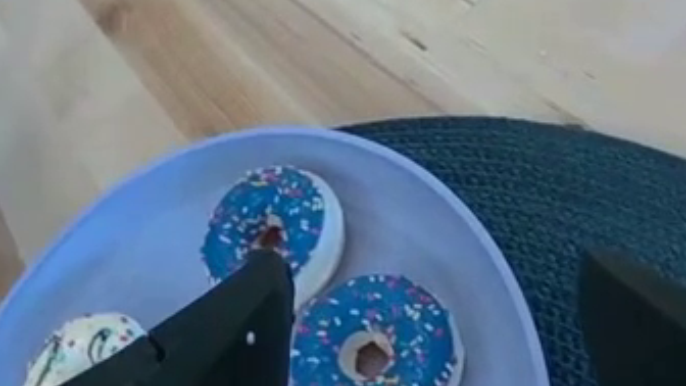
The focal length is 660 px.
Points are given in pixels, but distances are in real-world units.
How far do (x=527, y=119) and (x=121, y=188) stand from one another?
14.5 centimetres

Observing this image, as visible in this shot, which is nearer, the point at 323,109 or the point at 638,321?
the point at 638,321

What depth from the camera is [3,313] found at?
9.36 inches

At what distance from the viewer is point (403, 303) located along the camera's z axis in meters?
0.185

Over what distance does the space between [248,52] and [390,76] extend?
73 millimetres

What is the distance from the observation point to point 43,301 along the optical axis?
0.242 metres

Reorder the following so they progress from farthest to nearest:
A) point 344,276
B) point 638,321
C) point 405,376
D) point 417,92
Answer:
point 417,92
point 344,276
point 405,376
point 638,321

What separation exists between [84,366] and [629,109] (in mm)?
192

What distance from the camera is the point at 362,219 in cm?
21.6

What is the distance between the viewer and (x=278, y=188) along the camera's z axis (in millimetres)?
217

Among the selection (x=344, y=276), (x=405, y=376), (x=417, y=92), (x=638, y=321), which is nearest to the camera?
(x=638, y=321)

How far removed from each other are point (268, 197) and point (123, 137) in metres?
0.112

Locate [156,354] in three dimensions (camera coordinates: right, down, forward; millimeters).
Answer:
(-20, 17, 73)

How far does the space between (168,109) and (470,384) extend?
184mm

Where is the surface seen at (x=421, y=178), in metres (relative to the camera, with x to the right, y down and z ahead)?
(0.023, -0.004, 0.193)

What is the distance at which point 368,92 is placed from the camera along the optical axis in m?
0.254

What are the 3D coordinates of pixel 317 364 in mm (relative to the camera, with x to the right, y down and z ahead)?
(-7, 47, 185)

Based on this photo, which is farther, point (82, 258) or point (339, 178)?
point (82, 258)

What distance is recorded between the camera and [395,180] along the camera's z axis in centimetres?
20.3

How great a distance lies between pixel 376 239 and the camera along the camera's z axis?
0.698 ft

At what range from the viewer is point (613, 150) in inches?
7.85

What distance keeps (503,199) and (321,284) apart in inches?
2.47
